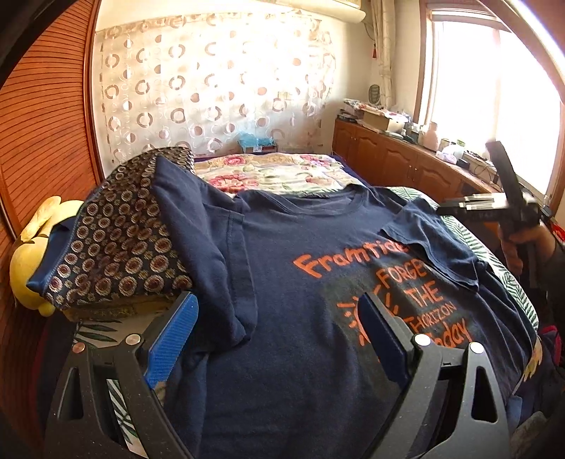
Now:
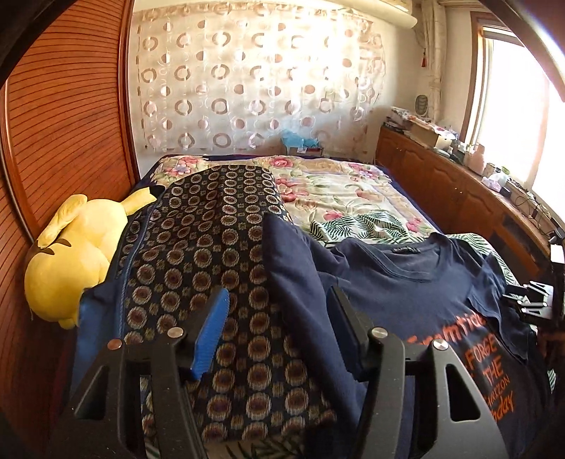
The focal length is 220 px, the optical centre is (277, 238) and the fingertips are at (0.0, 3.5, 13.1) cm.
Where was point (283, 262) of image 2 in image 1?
[162, 179]
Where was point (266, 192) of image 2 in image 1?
[180, 161]
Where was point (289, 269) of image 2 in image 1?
[165, 183]
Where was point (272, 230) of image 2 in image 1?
[160, 167]
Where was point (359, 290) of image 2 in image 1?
[253, 222]
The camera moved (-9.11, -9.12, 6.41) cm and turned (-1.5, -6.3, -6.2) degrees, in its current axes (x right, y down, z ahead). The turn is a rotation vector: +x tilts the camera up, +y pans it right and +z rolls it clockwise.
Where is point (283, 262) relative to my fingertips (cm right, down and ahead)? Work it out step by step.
In image 1: (162, 179)
Lens distortion: too large to triangulate
Depth ~ 14.1 cm
Right of the camera = (x - centre x) * depth / focal length = (283 - 277) * 14.1 / 220 = 0.4 cm
Down from the camera = (y - centre y) * depth / focal length = (262 - 238) * 14.1 / 220 = 1.5 cm
From the fingertips = (right, down, depth) - fingertips = (0.4, 1.5, 14.1) - (0.0, 3.5, 13.1) = (0.4, -2.0, 1.0) cm
Between the fingers? no
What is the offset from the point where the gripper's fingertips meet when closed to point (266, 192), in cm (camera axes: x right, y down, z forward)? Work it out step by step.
In image 1: (180, 161)
Lens distortion: too large to triangulate
Depth ~ 24.5 cm
Right of the camera = (x - centre x) * depth / focal length = (266 - 277) * 24.5 / 220 = -1.2 cm
Down from the camera = (y - centre y) * depth / focal length = (192 - 238) * 24.5 / 220 = -5.1 cm
From the fingertips = (right, down, depth) - fingertips = (-1.2, -5.1, 24.5) - (0.0, 3.5, 13.1) = (-1.2, -8.6, 11.4) cm
Between the fingers? no
